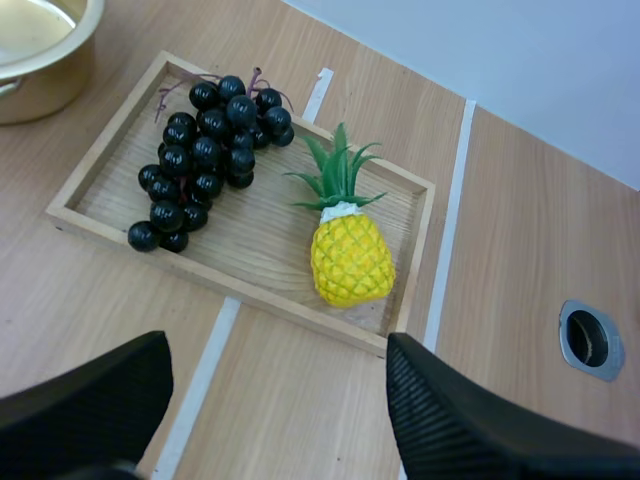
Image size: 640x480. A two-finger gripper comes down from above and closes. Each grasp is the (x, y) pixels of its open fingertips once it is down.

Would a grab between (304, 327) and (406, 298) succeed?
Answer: No

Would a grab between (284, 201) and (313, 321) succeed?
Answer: No

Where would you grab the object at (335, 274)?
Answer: [[290, 280], [388, 243]]

